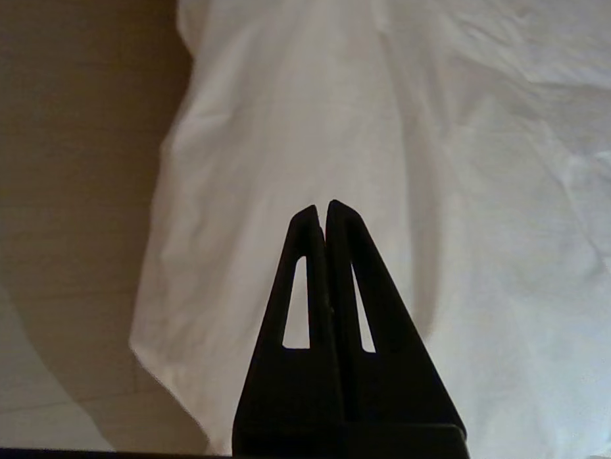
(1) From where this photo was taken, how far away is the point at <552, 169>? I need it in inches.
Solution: Roughly 18.1 inches from the viewpoint.
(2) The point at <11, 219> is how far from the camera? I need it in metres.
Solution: 0.777 metres.
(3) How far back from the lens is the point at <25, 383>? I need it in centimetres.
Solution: About 69.1 centimetres.
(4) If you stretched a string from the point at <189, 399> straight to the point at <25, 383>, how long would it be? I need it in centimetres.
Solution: Straight line: 53.1 centimetres.
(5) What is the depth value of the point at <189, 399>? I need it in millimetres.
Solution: I'd estimate 339 millimetres.
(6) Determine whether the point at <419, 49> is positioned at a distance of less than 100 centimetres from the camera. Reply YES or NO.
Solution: YES.
